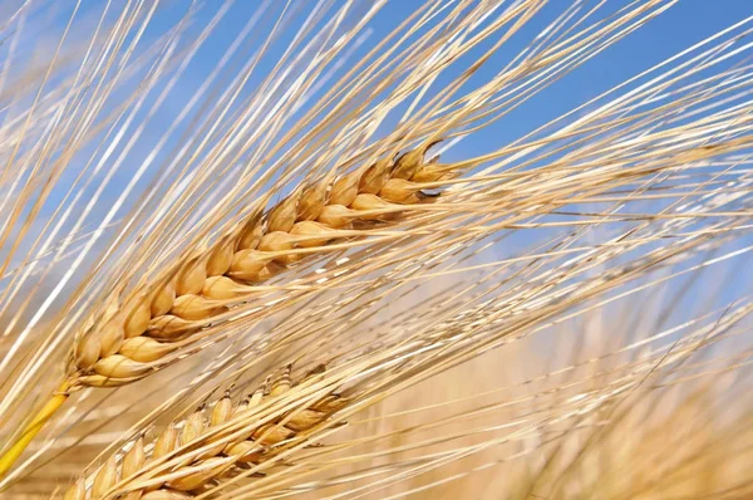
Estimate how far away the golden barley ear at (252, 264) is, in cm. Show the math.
Edges: (72, 375), (437, 156)
Actual size ≈ 7.9 cm
Apparent size = √((437 − 72)² + (375 − 156)²) = 426 px
Focal length ≈ 1480 px
Depth = focal length × actual size / apparent size = 1480 × 7.9 / 426 = 27.4 cm
